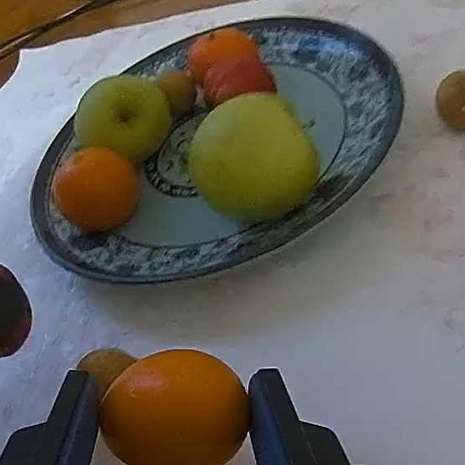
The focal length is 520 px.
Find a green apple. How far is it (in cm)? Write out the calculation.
Position in the image: (251, 157)
Edge pixels: (216, 107), (286, 212)
Apparent span = sqrt((286 - 216)^2 + (212 - 107)^2) = 126 px
Real span: about 4.2 cm
Distance = focal length * real span / apparent span = 520 * 4.2 / 126 = 17.3 cm
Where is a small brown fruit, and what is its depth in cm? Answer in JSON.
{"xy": [464, 100], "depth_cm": 16.7}
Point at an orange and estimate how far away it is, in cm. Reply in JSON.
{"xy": [177, 412], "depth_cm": 10.7}
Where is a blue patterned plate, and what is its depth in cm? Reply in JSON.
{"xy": [334, 74], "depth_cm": 22.2}
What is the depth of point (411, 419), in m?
0.12
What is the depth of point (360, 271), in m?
0.16
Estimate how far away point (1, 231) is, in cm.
27.0
